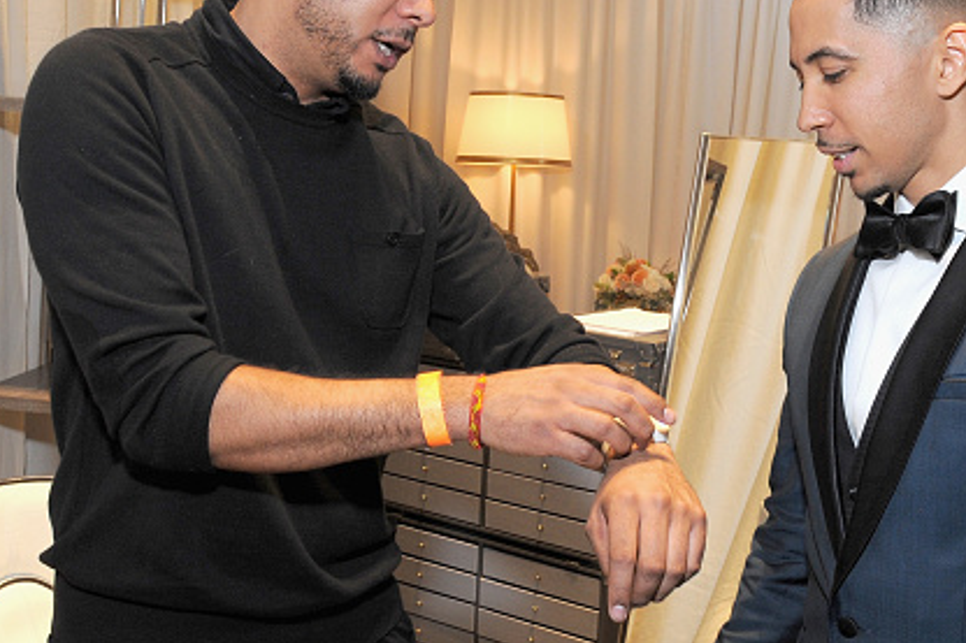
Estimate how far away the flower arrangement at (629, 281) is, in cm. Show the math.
Opposite edges: (594, 283), (676, 283)
True size ≈ 28.3 cm
Size in pixels = 676 − 594 = 82 px
Focal length ≈ 1340 px
Distance = focal length × true size ÷ size in pixels = 1340 × 28.3 ÷ 82 = 462.5 cm
